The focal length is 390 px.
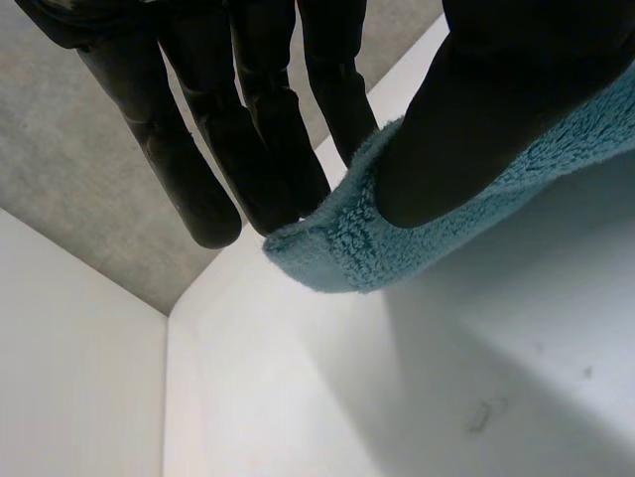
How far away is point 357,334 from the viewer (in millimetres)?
305

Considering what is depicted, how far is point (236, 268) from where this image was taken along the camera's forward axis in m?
0.601

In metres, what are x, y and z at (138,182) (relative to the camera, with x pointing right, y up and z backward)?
(-0.297, 0.098, -0.640)

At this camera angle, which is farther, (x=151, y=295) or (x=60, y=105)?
(x=151, y=295)

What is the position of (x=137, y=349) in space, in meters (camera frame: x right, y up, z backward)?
(-0.252, -0.149, -0.539)

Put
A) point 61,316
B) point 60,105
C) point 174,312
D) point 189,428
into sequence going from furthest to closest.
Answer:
point 174,312 → point 60,105 → point 61,316 → point 189,428

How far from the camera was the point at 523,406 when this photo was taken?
7.29 inches

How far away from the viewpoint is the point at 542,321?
205 mm

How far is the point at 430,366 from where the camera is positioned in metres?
0.238

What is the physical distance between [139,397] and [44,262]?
0.248 metres

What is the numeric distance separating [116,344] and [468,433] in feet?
1.536

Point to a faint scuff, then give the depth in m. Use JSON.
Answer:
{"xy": [483, 415], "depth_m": 0.196}

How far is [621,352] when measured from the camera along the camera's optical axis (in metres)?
0.171

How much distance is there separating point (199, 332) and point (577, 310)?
46.5 cm

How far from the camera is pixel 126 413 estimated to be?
0.421m

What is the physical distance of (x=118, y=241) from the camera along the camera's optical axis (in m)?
0.657

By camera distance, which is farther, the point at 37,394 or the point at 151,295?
the point at 151,295

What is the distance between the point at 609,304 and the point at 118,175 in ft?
2.147
